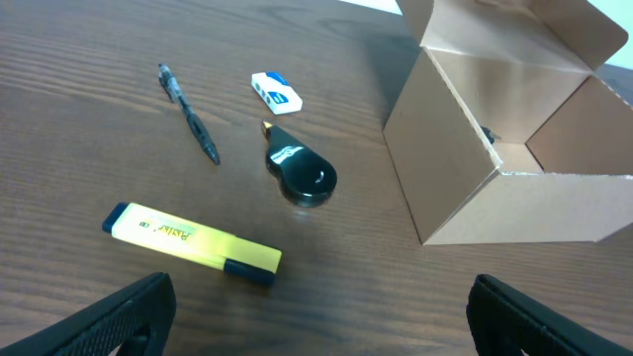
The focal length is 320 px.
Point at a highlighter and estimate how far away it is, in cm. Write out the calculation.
Location: (136, 223)
Edges: (109, 215), (276, 269)
Apparent span = √((276 − 109)² + (269 − 215)²) = 176 px
True span ≈ 11.4 cm
Depth = focal length × true span / apparent span = 320 × 11.4 / 176 = 20.7 cm
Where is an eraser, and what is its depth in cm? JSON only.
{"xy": [278, 94], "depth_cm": 31.8}
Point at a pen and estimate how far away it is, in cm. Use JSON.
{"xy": [168, 80], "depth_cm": 30.7}
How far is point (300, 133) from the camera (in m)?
0.314
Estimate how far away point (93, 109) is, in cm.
27.5
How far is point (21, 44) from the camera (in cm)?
30.4
